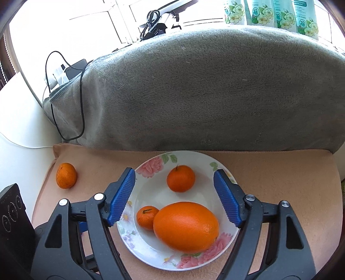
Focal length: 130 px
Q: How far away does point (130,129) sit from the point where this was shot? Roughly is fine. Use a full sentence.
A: Seen from the camera, point (130,129) lies at a depth of 19cm.
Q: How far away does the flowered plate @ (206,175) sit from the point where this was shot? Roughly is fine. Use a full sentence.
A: Seen from the camera, the flowered plate @ (206,175) lies at a depth of 18cm.
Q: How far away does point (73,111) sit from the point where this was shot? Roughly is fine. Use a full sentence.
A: Seen from the camera, point (73,111) lies at a depth of 21cm.
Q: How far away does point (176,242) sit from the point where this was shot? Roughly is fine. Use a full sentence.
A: Seen from the camera, point (176,242) lies at a depth of 10cm.
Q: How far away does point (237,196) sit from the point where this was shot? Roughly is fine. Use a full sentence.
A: Seen from the camera, point (237,196) lies at a depth of 7cm.
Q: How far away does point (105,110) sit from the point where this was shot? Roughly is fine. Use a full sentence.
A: Seen from the camera, point (105,110) lies at a depth of 17cm.
